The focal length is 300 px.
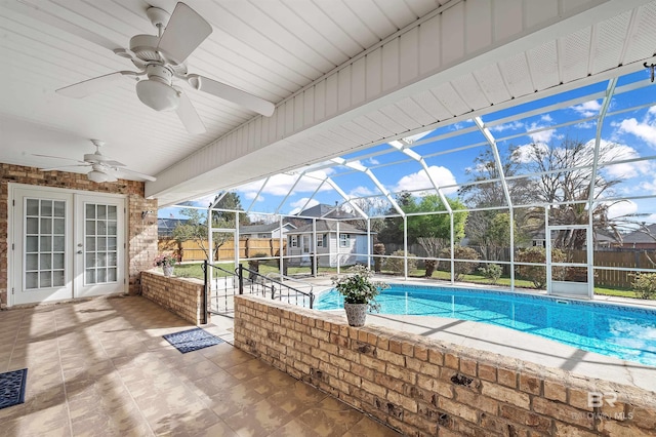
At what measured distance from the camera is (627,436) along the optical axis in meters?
1.25

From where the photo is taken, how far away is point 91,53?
7.45ft

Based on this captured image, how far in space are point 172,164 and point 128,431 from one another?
4.63 m

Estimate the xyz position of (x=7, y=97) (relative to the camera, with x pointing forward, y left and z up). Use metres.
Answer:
(2.93, 3.16, 1.19)

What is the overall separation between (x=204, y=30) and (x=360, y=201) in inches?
384

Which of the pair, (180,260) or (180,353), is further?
(180,260)

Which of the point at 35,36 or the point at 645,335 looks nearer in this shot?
the point at 35,36

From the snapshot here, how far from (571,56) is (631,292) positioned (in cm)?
830

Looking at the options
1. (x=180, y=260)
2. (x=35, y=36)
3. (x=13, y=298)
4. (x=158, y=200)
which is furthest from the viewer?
(x=180, y=260)

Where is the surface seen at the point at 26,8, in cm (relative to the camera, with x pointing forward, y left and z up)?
(144, 147, 102)

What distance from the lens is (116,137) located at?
13.6 feet

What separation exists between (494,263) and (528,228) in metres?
2.08

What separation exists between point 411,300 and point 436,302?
653 mm

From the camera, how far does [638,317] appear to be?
6.16m

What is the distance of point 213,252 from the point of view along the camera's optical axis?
8.89m

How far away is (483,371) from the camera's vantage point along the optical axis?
1.66 metres

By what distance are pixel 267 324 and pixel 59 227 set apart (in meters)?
5.65

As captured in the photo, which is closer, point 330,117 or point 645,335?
point 330,117

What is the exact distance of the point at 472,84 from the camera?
2.05 m

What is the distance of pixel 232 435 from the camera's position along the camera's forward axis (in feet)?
6.68

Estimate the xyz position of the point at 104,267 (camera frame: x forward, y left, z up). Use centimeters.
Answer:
(648, 490, -107)

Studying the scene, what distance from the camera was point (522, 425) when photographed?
1.53 meters

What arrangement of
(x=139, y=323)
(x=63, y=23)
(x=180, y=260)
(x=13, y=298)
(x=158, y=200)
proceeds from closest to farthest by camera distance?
(x=63, y=23) < (x=139, y=323) < (x=13, y=298) < (x=158, y=200) < (x=180, y=260)
